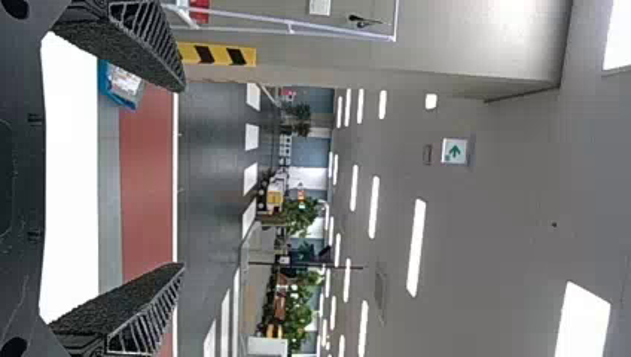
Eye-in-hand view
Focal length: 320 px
> Compute the depth of the ceiling at pixel <490, 208> in camera coordinates.
2.66 m
